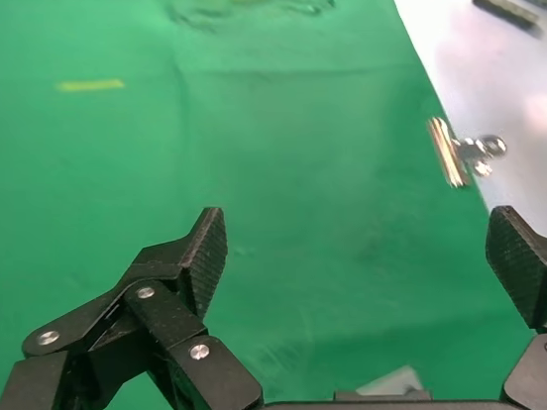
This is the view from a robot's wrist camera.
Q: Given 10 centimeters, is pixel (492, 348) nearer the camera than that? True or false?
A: false
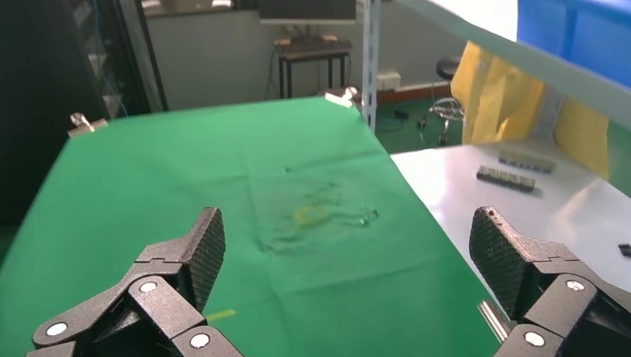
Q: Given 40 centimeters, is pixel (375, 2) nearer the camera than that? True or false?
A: false
